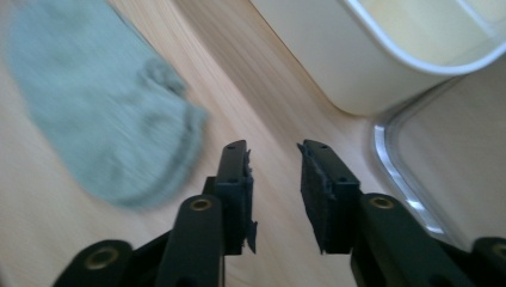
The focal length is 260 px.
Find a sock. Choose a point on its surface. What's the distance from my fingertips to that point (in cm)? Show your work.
Where the fingertips would meet: at (273, 158), depth ~ 11.2 cm
Sock: at (102, 120), depth ~ 16.3 cm
Ahead = object depth - fingertip depth = 16.3 - 11.2 = 5.1 cm
Right of the fingertips ~ -10.4 cm
Down from the fingertips ~ -2.1 cm
Total distance = sqrt(ahead**2 + right**2 + down**2) = sqrt(5.1**2 + (-10.4)**2 + (-2.1)**2) = 11.8 cm
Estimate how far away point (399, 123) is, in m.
0.165
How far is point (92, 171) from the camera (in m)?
0.158
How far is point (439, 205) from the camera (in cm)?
15.7
